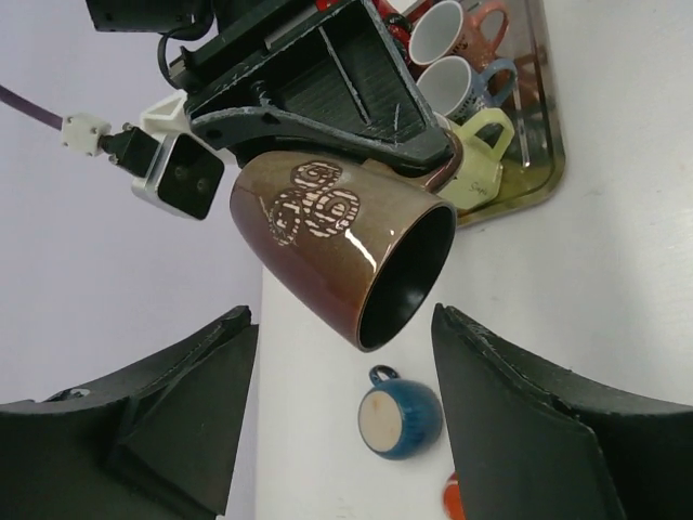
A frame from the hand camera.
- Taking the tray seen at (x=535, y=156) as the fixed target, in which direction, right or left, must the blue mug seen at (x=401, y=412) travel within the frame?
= right
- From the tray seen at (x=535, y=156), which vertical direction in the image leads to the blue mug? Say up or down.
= down
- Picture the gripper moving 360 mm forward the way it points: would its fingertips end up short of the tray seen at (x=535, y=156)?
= no
